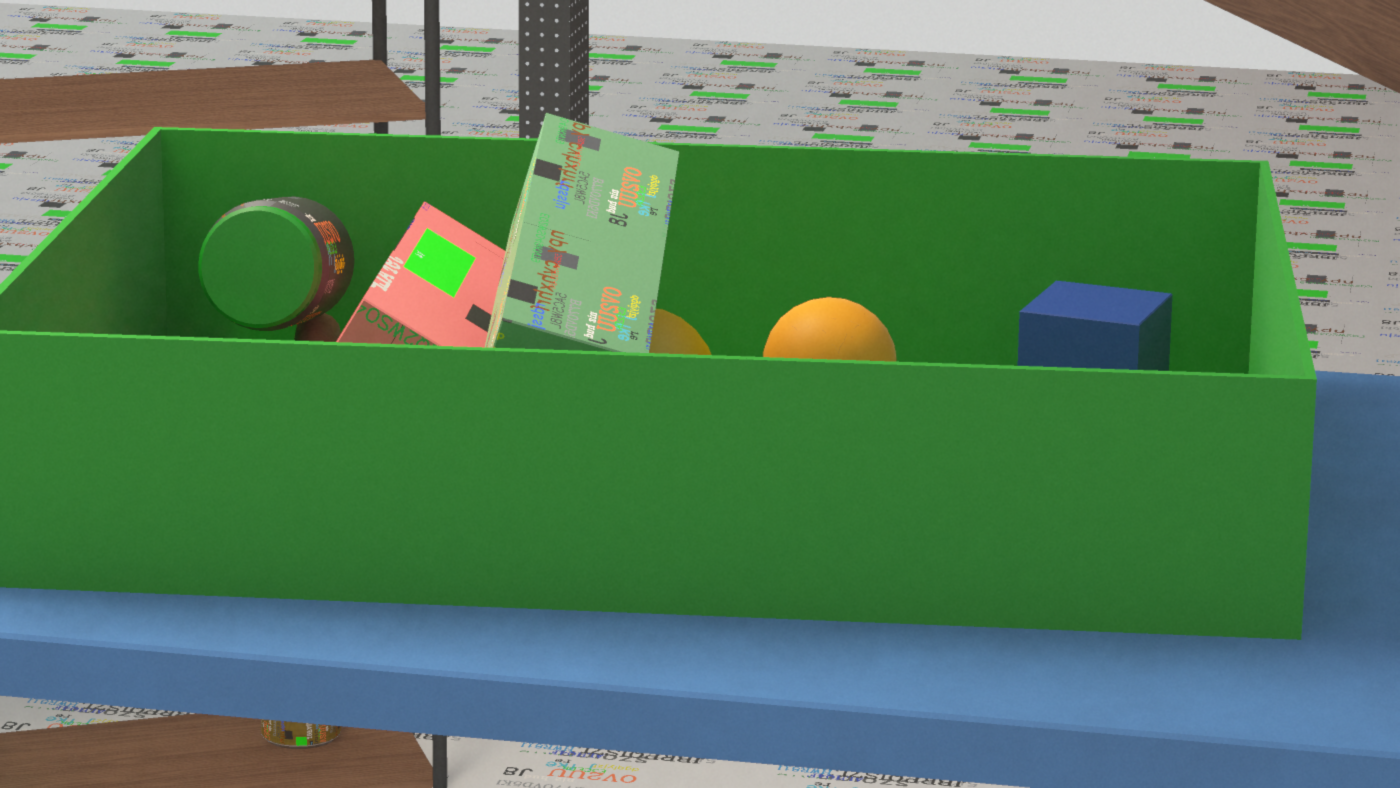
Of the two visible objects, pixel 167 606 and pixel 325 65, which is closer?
pixel 167 606

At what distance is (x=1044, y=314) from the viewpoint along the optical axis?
1.955 m

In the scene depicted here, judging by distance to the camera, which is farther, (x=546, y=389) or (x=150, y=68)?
(x=150, y=68)

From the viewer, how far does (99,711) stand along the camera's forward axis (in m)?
3.663

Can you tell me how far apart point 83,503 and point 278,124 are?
5.159 ft

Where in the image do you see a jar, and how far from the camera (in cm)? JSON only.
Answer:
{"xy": [276, 263], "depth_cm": 196.2}

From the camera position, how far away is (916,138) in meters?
5.943

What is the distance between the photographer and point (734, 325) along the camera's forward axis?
209.2cm

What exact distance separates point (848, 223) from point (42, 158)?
3853 millimetres

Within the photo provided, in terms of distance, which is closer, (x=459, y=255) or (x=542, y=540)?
(x=542, y=540)

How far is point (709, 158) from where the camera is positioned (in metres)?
2.066

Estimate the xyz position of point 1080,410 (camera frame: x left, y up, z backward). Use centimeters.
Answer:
(-16.5, -0.7, -167.7)

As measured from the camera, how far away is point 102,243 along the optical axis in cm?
196.5

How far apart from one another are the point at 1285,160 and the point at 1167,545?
4215 millimetres

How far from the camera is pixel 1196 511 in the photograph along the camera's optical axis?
66.35 inches

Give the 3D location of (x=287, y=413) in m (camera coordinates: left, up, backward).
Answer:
(0.183, -0.009, -1.709)

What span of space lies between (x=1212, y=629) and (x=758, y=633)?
200 millimetres

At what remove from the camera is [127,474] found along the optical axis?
172.4 centimetres
